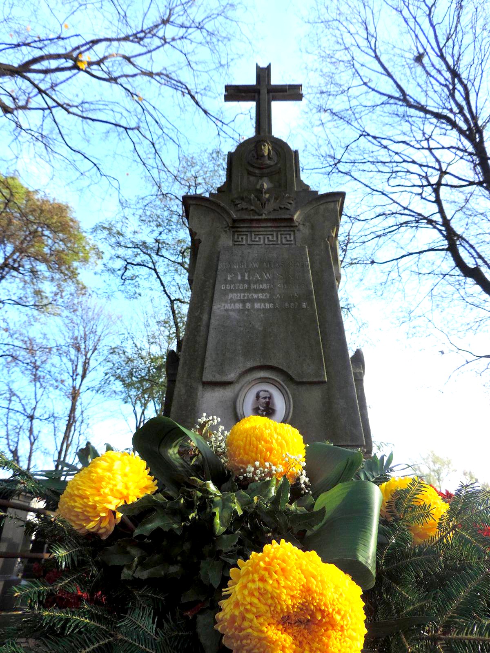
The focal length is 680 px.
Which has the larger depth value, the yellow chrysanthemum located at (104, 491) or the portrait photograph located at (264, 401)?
Probably the portrait photograph.
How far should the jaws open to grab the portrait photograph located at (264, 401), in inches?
4.2 inches wide.
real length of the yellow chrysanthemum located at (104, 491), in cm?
That's around 11.4 centimeters.
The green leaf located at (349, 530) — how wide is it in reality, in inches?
3.2 inches, roughly.
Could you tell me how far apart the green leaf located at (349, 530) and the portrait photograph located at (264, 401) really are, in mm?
That's roughly 894 millimeters.
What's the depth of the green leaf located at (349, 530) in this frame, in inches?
The camera is 30.9 inches from the green leaf located at (349, 530).
